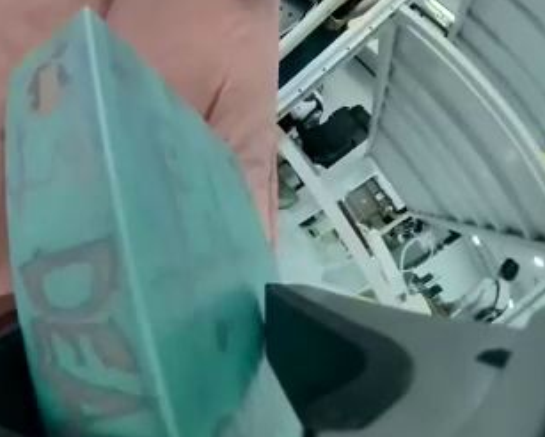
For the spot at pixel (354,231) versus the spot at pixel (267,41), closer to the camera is the spot at pixel (267,41).
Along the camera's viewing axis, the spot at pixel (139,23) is 17.0 cm out.
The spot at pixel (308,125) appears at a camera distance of 305.5 cm.
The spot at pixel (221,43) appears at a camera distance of 20.0 cm.
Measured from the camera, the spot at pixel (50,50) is 4.5 cm away.
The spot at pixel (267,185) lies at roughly 26.4 cm from the camera.
